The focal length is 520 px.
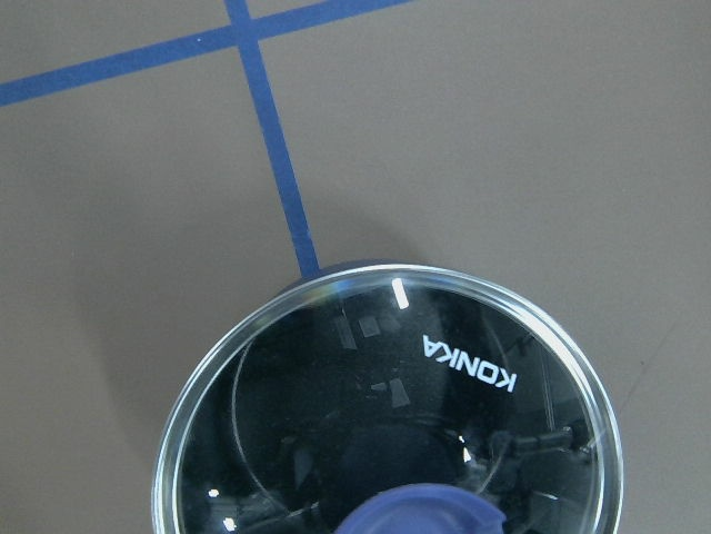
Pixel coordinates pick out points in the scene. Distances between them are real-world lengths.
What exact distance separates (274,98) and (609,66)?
0.172 metres

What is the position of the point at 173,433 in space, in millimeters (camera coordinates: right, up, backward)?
(-70, -63, -198)

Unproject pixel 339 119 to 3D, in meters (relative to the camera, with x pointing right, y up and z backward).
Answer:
(-0.008, 0.075, -0.259)

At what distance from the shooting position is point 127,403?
0.881ft

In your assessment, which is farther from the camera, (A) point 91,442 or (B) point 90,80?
(A) point 91,442

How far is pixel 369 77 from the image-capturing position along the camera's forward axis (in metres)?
0.257

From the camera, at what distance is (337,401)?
22.3cm

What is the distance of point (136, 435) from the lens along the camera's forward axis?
27.1 centimetres

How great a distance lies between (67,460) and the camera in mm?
270

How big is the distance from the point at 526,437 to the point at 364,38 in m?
0.201

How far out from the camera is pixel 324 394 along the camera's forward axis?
0.223 meters

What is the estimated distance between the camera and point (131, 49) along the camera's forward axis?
0.811ft

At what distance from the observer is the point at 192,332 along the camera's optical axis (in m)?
0.266

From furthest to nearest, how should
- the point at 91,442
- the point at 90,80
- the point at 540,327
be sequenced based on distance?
the point at 91,442 > the point at 90,80 > the point at 540,327

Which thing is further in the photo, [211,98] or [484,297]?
[211,98]

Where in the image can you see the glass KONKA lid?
(389,412)

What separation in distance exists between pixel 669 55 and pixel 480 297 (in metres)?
0.177

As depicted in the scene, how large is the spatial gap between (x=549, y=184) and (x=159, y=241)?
20.3cm
